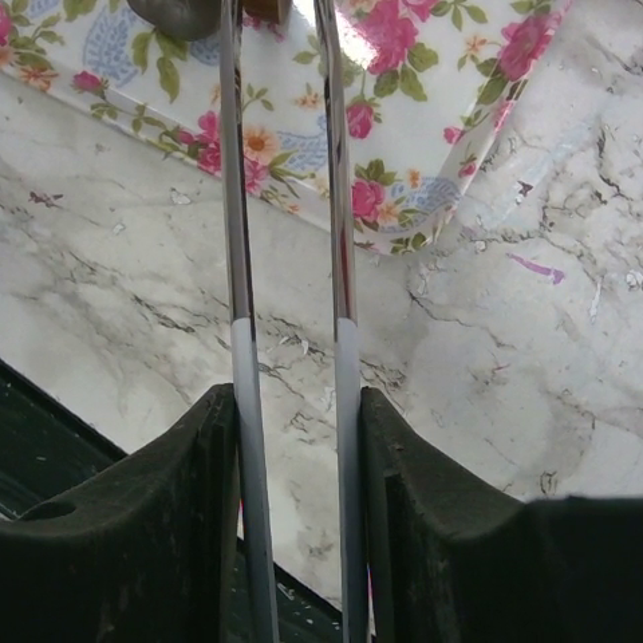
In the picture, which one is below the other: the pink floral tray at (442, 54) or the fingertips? the fingertips
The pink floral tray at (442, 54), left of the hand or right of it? right
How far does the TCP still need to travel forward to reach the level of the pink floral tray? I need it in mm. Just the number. 138
